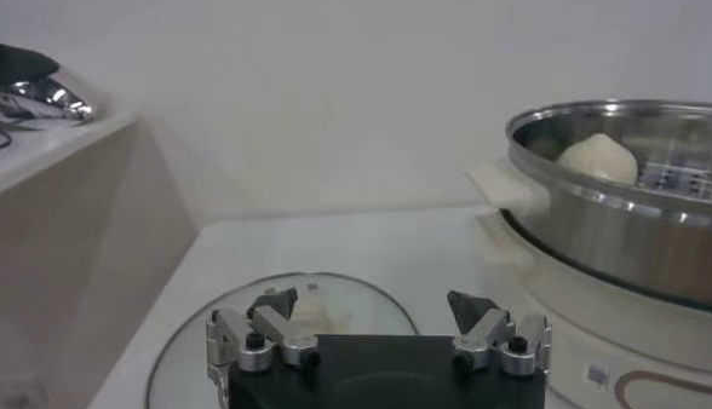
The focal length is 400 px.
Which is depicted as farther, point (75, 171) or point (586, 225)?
point (75, 171)

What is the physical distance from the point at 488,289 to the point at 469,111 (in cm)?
29.6

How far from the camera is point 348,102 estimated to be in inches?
25.02

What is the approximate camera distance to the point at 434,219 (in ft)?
2.198

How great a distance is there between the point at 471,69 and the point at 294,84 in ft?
0.909

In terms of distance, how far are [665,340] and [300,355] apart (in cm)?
26.7

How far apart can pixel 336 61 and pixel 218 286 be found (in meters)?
0.370

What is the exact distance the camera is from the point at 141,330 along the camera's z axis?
477 millimetres

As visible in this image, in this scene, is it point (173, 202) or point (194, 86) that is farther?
point (173, 202)

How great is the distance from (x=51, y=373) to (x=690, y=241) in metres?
1.137

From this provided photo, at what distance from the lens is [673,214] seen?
0.773ft

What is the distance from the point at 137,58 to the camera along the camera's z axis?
59.9cm

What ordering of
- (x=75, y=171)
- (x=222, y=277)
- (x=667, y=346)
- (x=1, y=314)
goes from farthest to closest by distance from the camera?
(x=1, y=314) → (x=75, y=171) → (x=222, y=277) → (x=667, y=346)

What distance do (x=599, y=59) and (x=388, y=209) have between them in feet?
1.361

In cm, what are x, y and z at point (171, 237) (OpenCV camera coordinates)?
(-34.0, 6.1, 73.4)

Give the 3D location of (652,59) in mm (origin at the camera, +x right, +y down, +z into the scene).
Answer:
(466, -228, 614)

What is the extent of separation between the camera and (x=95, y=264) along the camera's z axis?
754 mm

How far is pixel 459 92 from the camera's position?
2.076ft

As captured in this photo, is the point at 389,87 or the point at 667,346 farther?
the point at 389,87

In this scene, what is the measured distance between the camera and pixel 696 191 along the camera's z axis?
407 mm

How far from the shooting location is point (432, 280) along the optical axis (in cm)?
52.8

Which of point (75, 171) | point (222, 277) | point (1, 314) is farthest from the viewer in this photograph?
point (1, 314)

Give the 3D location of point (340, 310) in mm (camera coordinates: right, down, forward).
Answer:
(-18, 127, 483)
